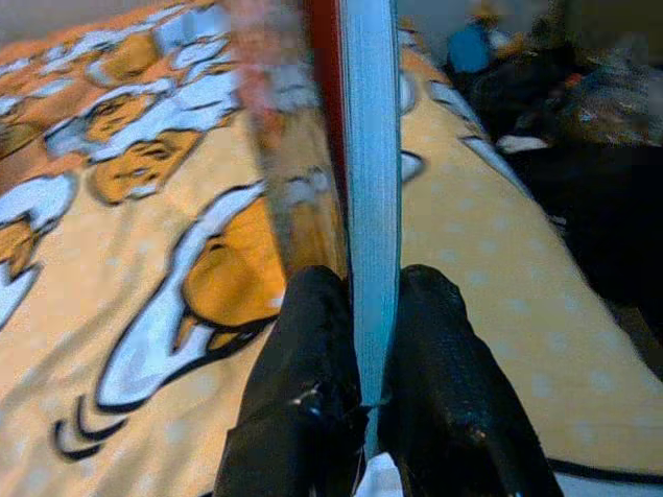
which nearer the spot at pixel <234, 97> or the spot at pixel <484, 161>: the spot at pixel <484, 161>
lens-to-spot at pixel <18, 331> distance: 31.4 cm
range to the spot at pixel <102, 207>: 40.1 cm
